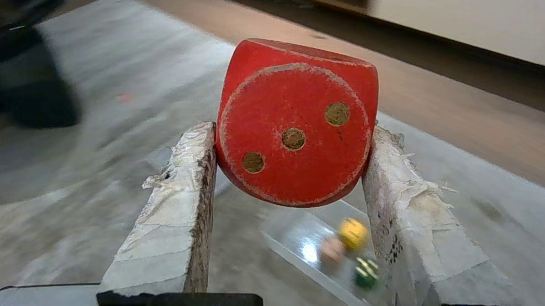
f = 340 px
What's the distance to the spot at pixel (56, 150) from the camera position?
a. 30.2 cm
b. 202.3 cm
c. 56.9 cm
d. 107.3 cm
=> d
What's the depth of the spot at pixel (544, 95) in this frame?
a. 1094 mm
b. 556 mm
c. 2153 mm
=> a
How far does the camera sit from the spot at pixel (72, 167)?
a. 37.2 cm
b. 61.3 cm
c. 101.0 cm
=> c
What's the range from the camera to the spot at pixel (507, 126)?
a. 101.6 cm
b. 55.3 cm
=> a
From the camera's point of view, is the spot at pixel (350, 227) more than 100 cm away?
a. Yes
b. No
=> b
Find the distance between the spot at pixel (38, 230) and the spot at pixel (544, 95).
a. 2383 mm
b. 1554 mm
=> b
